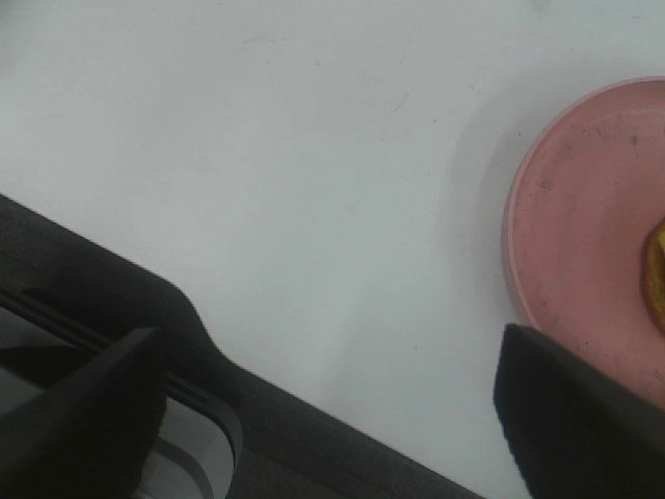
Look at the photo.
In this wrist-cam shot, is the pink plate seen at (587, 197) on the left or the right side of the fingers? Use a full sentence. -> Relative to the gripper, the pink plate seen at (587, 197) is on the right.
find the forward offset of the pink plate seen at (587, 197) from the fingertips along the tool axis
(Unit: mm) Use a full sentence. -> Moving straight along its axis, the tool tip reaches the level of the pink plate seen at (587, 197) after 205 millimetres.
